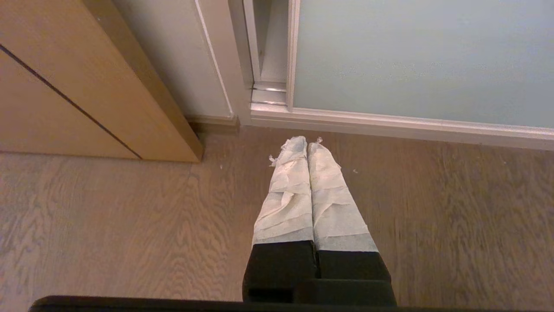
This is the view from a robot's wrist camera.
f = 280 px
[INFO] depth to pixel x=439, y=193: 74.9 centimeters
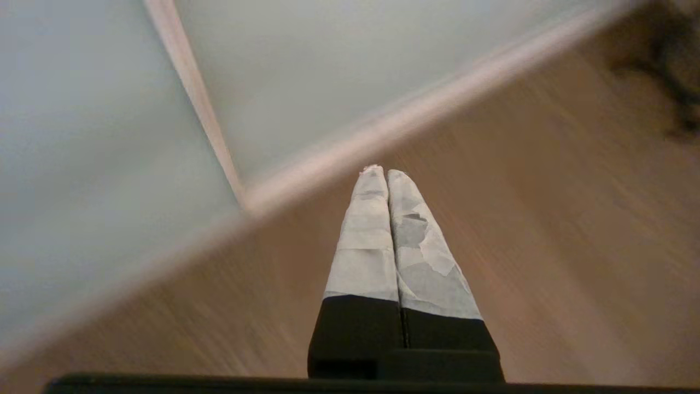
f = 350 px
[INFO] depth to pixel x=551, y=284: 93.7 centimeters
